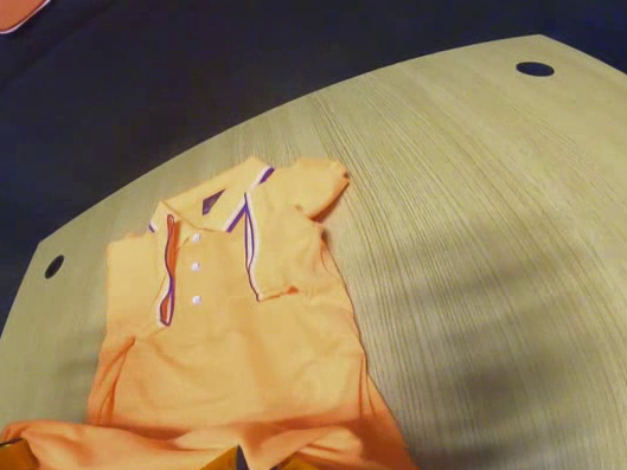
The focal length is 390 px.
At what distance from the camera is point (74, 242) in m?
0.564

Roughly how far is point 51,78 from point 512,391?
0.649 meters

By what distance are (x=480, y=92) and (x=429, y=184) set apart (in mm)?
189

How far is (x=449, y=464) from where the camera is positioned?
0.524 feet

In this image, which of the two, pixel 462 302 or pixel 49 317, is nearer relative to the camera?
pixel 462 302

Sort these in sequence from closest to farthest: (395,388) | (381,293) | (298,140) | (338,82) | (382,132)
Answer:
1. (395,388)
2. (381,293)
3. (382,132)
4. (298,140)
5. (338,82)

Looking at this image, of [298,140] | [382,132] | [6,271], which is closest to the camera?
[382,132]

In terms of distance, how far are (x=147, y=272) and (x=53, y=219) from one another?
451 millimetres

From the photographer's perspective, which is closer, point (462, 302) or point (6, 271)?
point (462, 302)

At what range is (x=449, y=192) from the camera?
11.82 inches

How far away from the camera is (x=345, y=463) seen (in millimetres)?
134

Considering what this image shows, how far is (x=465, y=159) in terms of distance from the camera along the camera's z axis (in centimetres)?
32.1

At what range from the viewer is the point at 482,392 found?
18.3cm

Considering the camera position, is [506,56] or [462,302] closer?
[462,302]

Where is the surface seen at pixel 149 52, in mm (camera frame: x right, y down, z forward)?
(-205, -298, 436)

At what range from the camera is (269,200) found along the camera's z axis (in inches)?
14.68

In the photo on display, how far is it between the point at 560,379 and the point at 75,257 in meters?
0.627

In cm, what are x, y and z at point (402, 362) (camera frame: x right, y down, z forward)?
(5.7, 8.6, 21.6)

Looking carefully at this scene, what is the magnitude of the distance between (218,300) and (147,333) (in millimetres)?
80

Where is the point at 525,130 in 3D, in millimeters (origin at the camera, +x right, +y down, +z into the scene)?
(208, -122, 316)

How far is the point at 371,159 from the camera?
374 millimetres

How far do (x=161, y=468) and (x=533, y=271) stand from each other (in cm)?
25.8

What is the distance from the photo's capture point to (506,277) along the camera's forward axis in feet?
0.748
